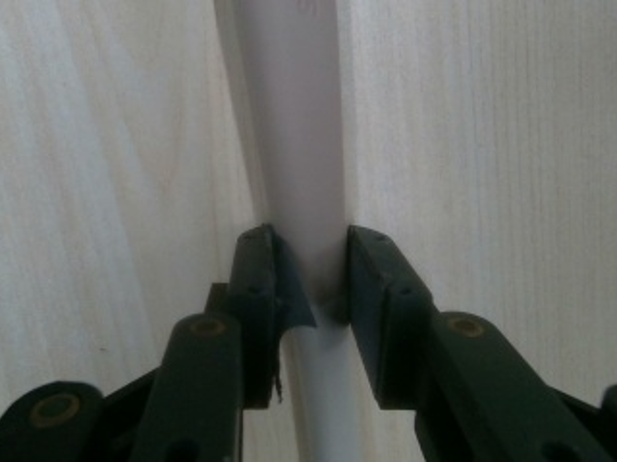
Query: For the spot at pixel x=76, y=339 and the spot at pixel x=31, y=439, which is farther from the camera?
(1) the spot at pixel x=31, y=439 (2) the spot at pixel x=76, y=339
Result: 2
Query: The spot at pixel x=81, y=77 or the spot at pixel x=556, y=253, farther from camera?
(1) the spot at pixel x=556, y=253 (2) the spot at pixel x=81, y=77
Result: 1
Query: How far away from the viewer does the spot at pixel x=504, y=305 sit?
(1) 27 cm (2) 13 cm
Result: 2
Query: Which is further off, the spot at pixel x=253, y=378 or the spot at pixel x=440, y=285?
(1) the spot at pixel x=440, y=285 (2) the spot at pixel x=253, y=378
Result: 1
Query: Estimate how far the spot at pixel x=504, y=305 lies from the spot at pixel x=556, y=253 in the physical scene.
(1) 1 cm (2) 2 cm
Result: 2
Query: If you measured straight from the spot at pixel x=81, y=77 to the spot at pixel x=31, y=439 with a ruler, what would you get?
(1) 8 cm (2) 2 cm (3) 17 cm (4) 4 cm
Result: 1
